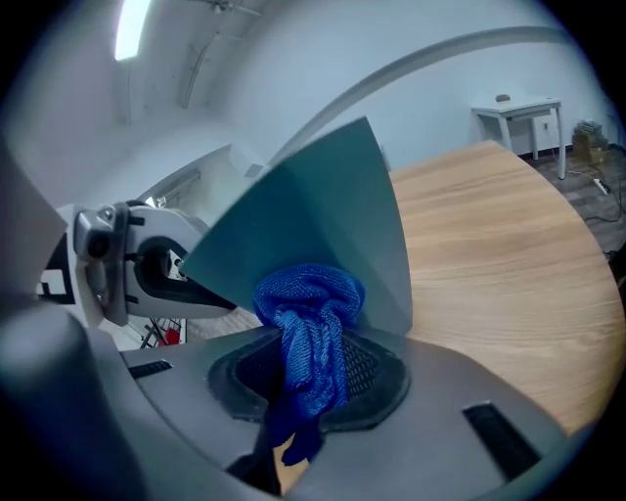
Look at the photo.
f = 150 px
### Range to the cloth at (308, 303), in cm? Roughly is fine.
9 cm

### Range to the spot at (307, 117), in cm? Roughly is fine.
154 cm

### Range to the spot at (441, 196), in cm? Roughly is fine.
35 cm

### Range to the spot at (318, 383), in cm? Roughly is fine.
6 cm

